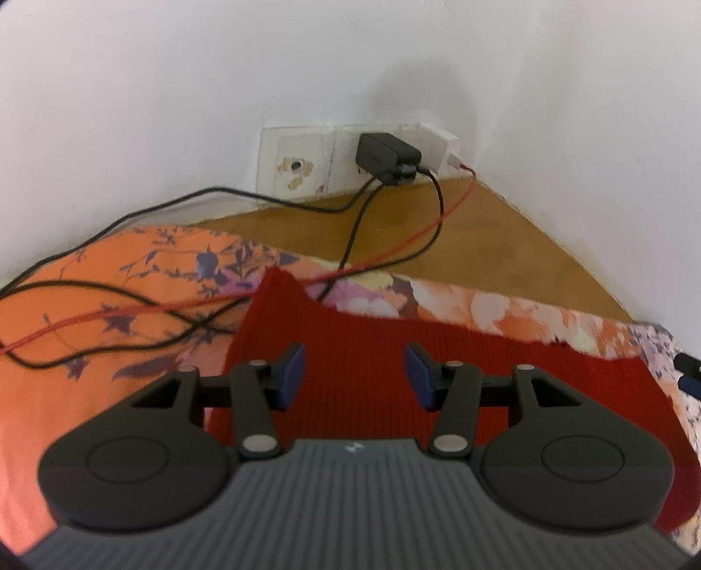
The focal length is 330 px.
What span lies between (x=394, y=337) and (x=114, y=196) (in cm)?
27.2

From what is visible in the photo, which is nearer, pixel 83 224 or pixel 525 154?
pixel 83 224

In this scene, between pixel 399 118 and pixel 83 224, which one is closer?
pixel 83 224

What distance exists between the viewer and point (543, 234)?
48.7cm

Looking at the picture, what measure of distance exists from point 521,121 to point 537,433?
0.555 meters

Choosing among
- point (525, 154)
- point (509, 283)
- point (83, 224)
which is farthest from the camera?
point (525, 154)

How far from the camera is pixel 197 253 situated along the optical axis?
253 mm

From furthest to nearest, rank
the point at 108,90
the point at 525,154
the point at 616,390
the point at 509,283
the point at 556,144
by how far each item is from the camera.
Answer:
the point at 525,154
the point at 556,144
the point at 509,283
the point at 616,390
the point at 108,90

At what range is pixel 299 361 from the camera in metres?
0.122

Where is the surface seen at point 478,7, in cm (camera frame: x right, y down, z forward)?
(16.2, -34.6, 29.9)

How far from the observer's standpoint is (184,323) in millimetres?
212

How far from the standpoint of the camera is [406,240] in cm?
36.9

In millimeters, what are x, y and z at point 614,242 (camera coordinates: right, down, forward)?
(409, -45, 391)

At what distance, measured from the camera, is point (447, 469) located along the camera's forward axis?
51 mm

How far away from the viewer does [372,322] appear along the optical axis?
0.796ft

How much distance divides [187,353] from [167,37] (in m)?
0.241

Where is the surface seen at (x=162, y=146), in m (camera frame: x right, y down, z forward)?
(-0.168, -0.109, 0.234)

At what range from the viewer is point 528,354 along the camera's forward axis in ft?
0.845

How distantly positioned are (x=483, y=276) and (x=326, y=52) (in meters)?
0.297

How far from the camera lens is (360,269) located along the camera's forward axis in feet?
0.969

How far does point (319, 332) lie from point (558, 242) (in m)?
0.461

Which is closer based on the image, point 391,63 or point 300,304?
point 300,304

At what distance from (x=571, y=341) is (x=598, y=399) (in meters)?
0.082
